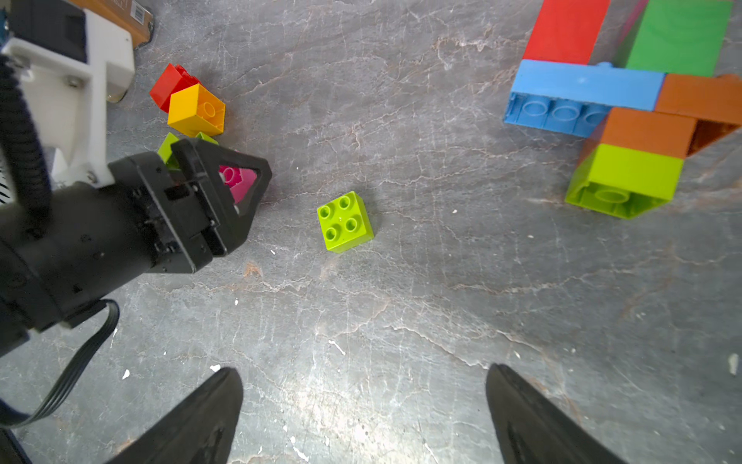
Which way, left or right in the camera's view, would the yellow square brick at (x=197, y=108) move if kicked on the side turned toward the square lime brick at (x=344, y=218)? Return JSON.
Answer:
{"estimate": "left"}
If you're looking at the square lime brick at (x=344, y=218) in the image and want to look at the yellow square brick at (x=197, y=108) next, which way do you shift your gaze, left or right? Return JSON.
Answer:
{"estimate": "left"}
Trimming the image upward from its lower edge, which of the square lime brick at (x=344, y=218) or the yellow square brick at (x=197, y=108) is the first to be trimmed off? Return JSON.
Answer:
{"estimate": "the square lime brick"}
